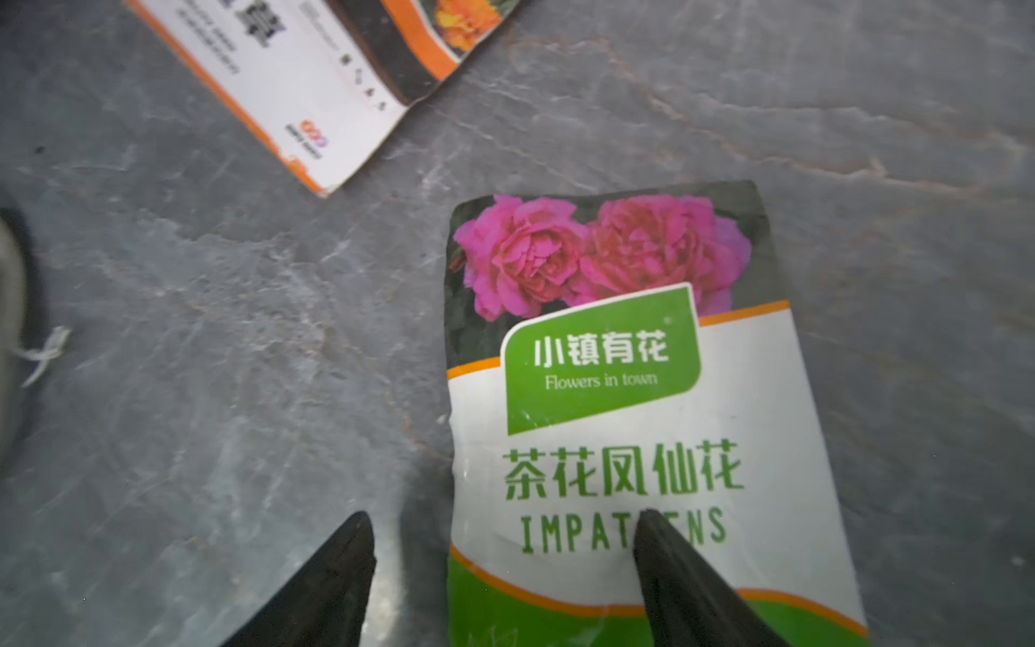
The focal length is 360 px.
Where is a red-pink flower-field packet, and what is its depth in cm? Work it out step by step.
Pixel: (630, 396)
Endpoints: (451, 418), (815, 413)
Span in pixels = sqrt((815 - 451)^2 + (418 - 413)^2) = 364 px
Real span ≈ 10.3 cm
Depth = focal length * real span / span in pixels = 360 * 10.3 / 364 = 10.2 cm
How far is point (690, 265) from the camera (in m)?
0.11
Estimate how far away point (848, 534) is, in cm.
9.6
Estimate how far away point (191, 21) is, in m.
0.10
